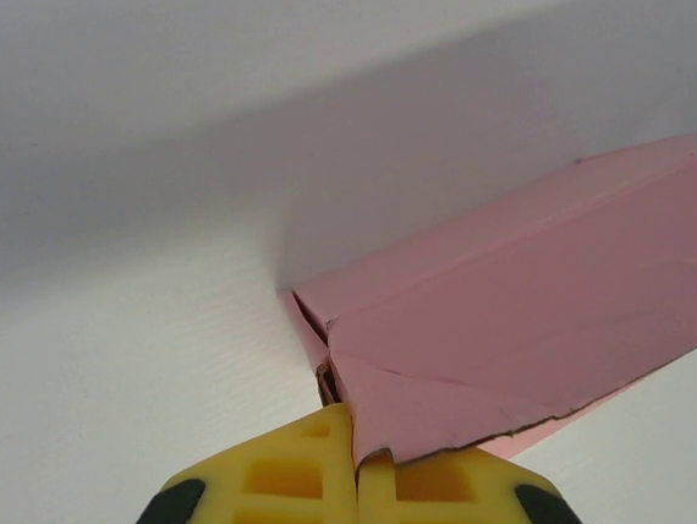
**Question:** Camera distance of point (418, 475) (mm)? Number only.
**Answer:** 71

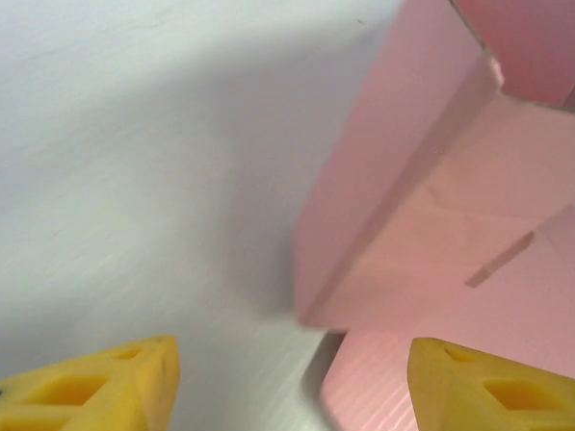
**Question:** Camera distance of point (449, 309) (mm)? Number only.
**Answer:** 169

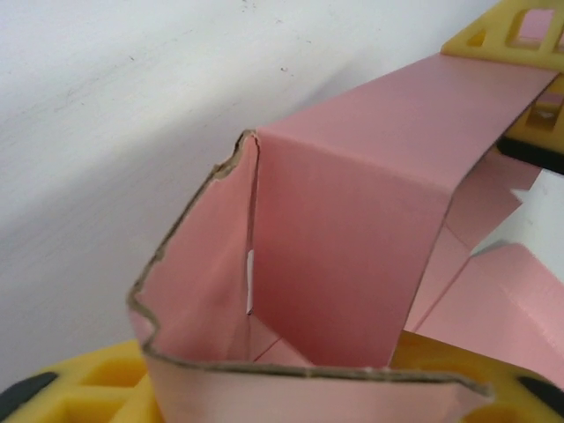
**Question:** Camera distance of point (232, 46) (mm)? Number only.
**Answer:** 230

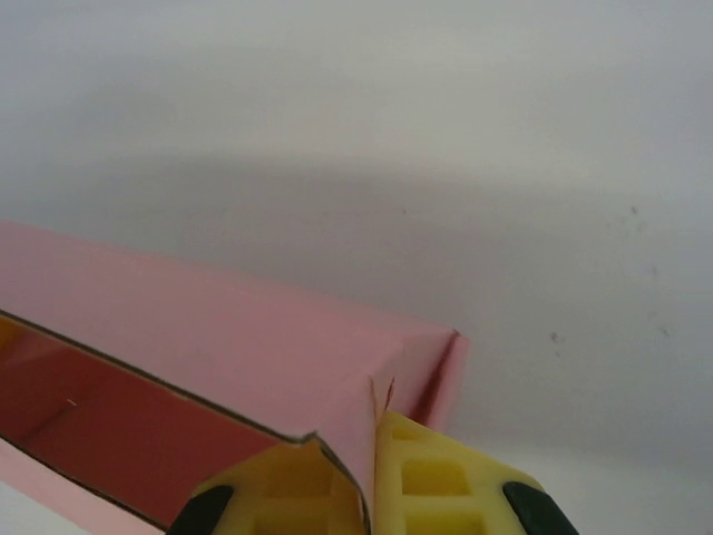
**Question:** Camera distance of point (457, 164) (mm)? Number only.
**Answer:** 230

